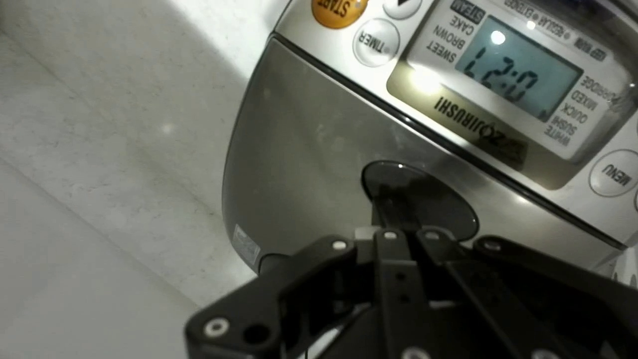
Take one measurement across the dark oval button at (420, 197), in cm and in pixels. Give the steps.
Physical span ≈ 5.8 cm
Edge pixels: (364, 169), (478, 226)
Span in the image = √((478 - 364)² + (226 - 169)²) = 127 px
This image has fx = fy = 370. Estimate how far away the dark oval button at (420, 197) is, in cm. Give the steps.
Distance = focal length · physical span / span in the image = 370 · 5.8 / 127 = 16.9 cm
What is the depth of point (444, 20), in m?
0.144
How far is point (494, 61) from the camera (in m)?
0.145
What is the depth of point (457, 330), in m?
0.087
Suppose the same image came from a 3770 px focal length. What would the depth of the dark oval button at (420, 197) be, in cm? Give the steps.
Distance = focal length · physical span / span in the image = 3770 · 5.8 / 127 = 172.2 cm
